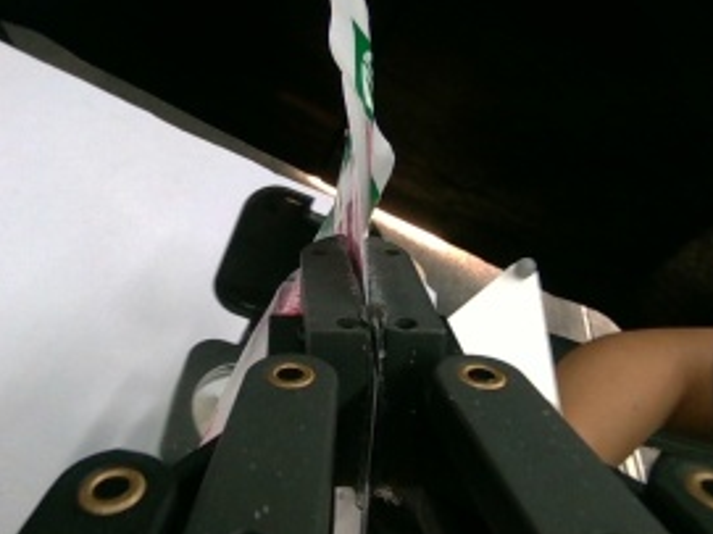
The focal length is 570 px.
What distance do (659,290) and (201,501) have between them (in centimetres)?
167.9

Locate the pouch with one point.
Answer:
(356, 130)

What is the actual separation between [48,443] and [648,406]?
40.3 cm

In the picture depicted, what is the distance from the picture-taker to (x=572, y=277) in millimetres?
1577

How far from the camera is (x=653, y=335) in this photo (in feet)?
1.599

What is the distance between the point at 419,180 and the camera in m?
1.503

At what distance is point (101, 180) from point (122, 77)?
4.209ft

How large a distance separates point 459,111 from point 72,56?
3.608 ft

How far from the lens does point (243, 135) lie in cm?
158.3

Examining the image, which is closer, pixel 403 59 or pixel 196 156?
pixel 196 156

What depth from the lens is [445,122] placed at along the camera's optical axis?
1394 millimetres

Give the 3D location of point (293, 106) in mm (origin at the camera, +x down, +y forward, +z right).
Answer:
(-424, 1484, -168)

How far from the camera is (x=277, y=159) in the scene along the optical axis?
5.237 feet

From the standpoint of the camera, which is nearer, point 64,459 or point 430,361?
point 430,361

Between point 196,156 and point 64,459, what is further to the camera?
point 196,156

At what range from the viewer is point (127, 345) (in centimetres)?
35.6

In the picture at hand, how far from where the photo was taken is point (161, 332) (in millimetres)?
376

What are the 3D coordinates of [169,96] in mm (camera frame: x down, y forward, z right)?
(-486, 1560, -530)
